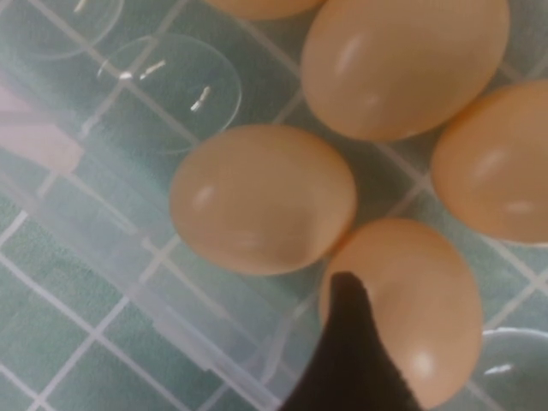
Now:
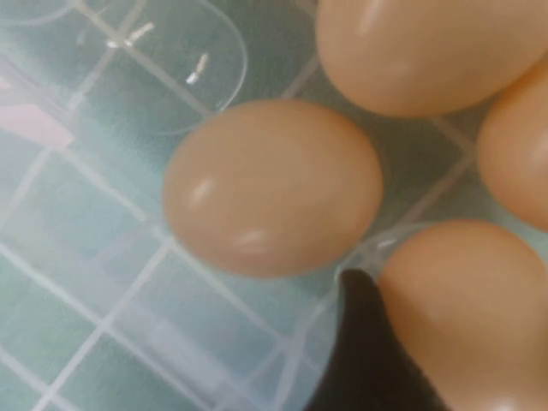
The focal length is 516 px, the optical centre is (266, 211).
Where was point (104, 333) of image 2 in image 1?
[95, 341]
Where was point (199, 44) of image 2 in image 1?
[202, 79]
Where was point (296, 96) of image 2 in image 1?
[284, 122]
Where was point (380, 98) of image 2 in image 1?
[354, 123]
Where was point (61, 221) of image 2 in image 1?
[64, 232]
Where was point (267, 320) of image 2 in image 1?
[251, 327]
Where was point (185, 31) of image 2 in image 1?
[189, 68]
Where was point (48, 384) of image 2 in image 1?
[39, 390]
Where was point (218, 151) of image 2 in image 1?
[220, 163]
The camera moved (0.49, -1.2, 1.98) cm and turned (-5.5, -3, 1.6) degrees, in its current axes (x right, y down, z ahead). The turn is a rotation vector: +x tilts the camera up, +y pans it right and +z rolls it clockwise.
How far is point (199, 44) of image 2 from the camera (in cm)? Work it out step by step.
Match in image 1: (202, 79)
Lens distortion: small
With the camera's turn undone = (202, 79) rotated by (5.5, 3, -1.6) degrees = (223, 27)
Disparity in x = 223 - 199 = 24 px
Pixels from centre = 223 - 266 = -43 px
Depth = (focal length * move right - pixels from centre * move ahead) / disparity = (516 * 0.49 - (-43) * 1.98) / 24 = (252.84 - (-85.14)) / 24 = 337.98 / 24 = 14.1 cm
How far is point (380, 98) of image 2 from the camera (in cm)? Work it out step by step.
Match in image 1: (354, 123)
Lens distortion: small
With the camera's turn undone = (354, 123) rotated by (5.5, 3, -1.6) degrees = (381, 67)
Disparity in y = 67 - 98 = -31 px
Pixels from centre = 67 - 211 = -144 px
Depth = (focal length * move down - pixels from centre * move ahead) / disparity = (516 * (-1.2) - (-144) * 1.98) / (-31) = (-619.2 - (-285.12)) / (-31) = -334.08 / (-31) = 10.8 cm
